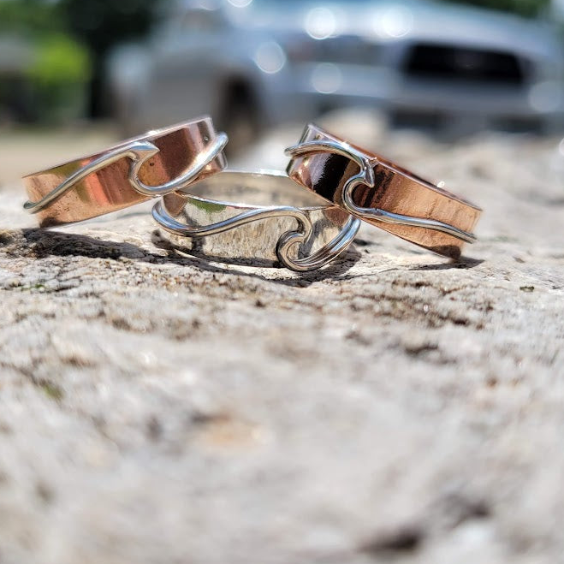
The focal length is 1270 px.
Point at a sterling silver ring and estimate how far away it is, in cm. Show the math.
Location: (256, 221)
Edge pixels: (152, 209), (356, 233)
Apparent span = √((356 − 152)² + (233 − 209)²) = 205 px
True span ≈ 2.1 cm
Depth = focal length × true span / apparent span = 1270 × 2.1 / 205 = 13.0 cm
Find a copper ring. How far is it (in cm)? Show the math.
Location: (127, 173)
Edge pixels: (26, 208), (225, 140)
Apparent span = √((225 − 26)² + (208 − 140)²) = 210 px
True span ≈ 2.1 cm
Depth = focal length × true span / apparent span = 1270 × 2.1 / 210 = 12.7 cm
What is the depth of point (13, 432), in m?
0.104
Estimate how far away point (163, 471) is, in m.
0.100
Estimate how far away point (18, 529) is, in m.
0.098
